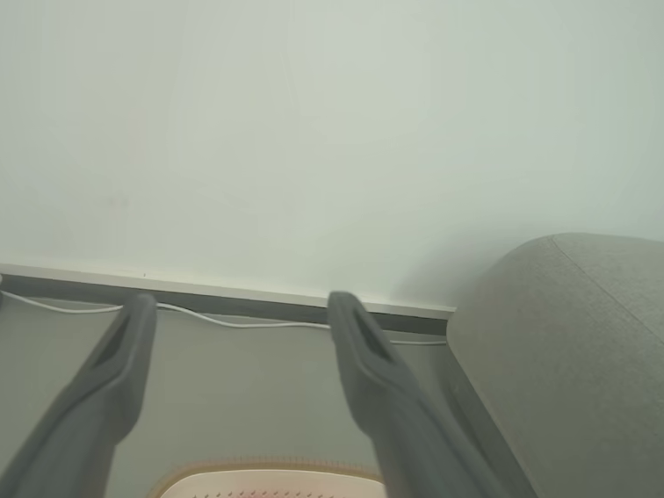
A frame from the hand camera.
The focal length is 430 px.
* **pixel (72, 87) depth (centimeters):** 52
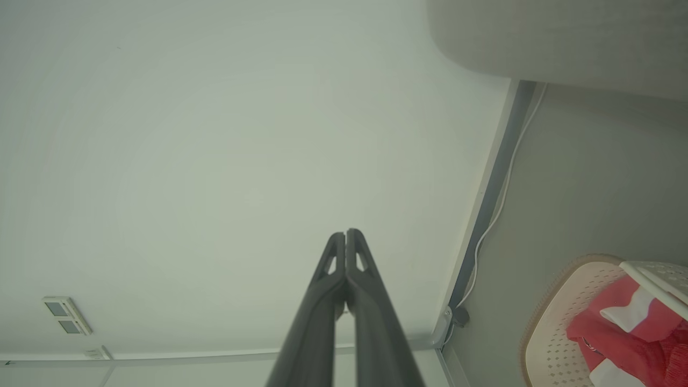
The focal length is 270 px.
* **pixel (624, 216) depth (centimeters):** 43
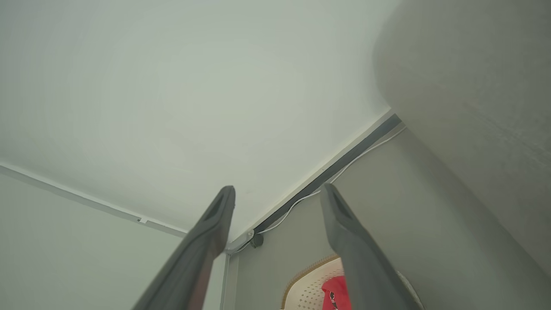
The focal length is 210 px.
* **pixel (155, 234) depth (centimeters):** 91
